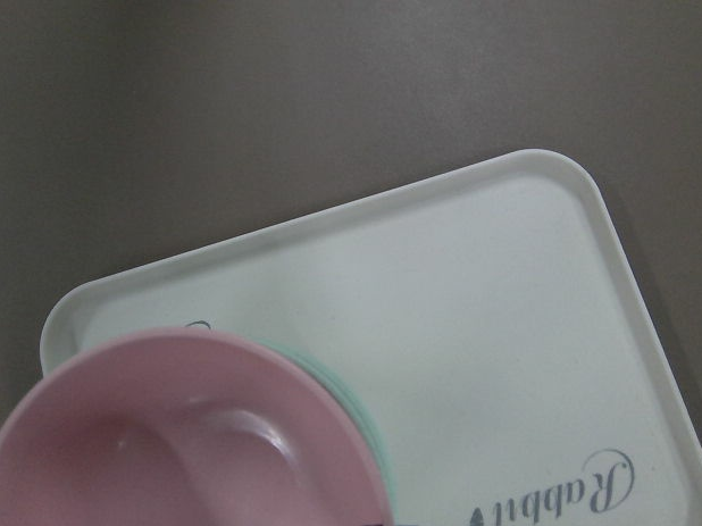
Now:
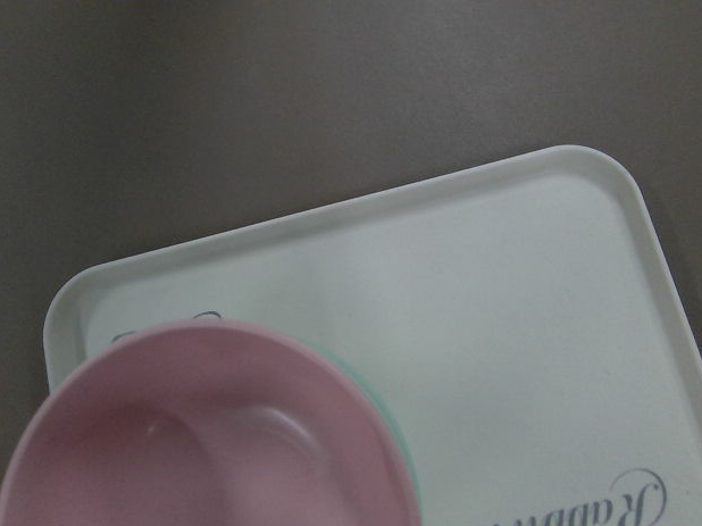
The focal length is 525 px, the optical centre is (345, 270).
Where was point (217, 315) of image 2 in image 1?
[206, 324]
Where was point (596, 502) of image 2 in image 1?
[570, 482]
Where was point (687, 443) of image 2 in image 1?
[651, 424]
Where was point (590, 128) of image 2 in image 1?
[551, 132]
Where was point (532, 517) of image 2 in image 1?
[510, 499]
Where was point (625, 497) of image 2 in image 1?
[596, 476]
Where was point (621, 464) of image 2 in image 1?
[591, 446]
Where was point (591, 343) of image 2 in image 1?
[559, 335]
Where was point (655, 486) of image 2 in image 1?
[624, 465]
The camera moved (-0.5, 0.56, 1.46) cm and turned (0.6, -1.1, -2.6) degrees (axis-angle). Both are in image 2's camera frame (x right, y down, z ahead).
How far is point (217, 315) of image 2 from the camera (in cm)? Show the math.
Same point in image 1: (206, 324)
Lens distortion: small
With the camera's turn undone = (206, 324) rotated by (-0.6, 1.1, 2.6) degrees = (214, 323)
Shift in y = 323 - 315 = 8 px, too small to triangulate
Estimated depth ≈ 27.3 cm
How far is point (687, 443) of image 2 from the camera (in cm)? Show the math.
Same point in image 1: (651, 424)
Lens distortion: small
With the camera's turn undone = (651, 424) rotated by (-0.6, 1.1, 2.6) degrees = (658, 446)
Shift in x = 658 - 687 = -29 px
Pixels from centre = 658 - 345 = 313 px
Depth = (focal length × move right - pixels from centre × move ahead) / shift = (525 × (-0.5) - 313 × 1.46) / (-29) = (-262.5 - 456.98) / (-29) = -719.48 / (-29) = 24.8 cm
